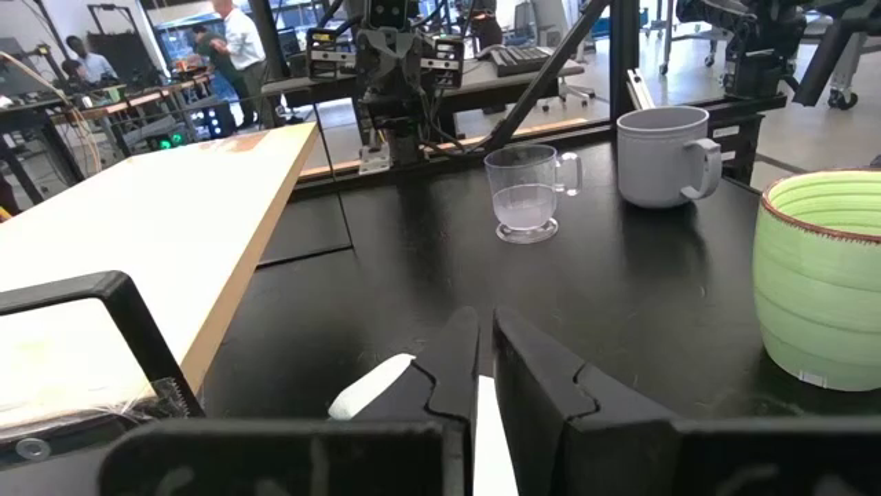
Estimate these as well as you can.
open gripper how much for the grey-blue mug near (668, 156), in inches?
I'd put it at 3.9 inches.

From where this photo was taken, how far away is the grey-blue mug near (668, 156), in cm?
Close to 43.3 centimetres.

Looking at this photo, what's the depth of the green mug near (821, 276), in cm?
Maybe 21.3 centimetres.

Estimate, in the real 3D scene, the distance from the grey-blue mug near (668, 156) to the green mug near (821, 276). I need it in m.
Just about 0.247 metres.

